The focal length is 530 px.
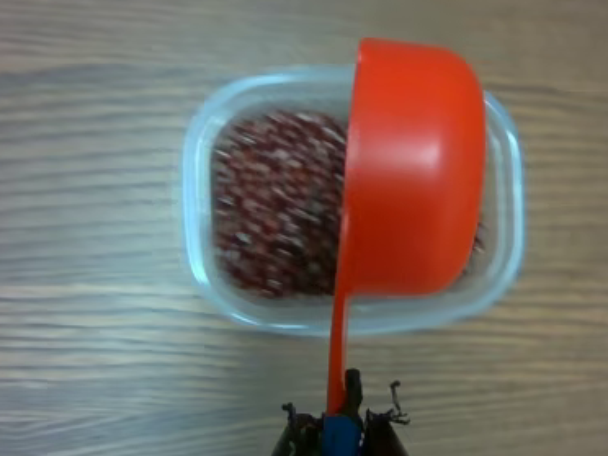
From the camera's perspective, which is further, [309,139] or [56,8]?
[56,8]

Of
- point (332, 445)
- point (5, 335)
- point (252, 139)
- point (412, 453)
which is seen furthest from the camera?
point (412, 453)

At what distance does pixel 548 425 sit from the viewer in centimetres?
32.4

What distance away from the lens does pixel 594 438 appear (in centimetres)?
32.8

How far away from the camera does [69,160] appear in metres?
0.298

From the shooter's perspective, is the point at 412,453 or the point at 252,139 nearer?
the point at 252,139

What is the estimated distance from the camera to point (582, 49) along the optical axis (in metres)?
0.335

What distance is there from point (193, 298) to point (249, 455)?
0.096 metres

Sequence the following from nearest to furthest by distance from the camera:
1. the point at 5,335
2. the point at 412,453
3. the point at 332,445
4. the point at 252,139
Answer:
1. the point at 332,445
2. the point at 252,139
3. the point at 5,335
4. the point at 412,453

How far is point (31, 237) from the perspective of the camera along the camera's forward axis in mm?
295

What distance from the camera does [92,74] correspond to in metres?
0.301

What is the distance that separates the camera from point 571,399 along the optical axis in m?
0.327

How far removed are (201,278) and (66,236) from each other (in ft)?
0.348

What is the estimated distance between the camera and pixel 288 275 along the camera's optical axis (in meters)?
0.270

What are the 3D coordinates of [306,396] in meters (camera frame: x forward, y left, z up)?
(0.308, -0.002, -0.099)

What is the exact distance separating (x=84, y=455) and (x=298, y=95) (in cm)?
22.3

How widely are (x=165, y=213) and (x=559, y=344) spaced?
0.257m

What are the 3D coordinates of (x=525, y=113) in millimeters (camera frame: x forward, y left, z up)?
(328, -142, 73)

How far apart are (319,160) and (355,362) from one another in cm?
12.2

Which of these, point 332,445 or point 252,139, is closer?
point 332,445

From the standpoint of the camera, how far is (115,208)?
30.0 cm

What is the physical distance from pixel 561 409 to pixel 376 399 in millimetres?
126

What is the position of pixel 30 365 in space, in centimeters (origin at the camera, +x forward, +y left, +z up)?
(29.2, 14.4, -7.3)
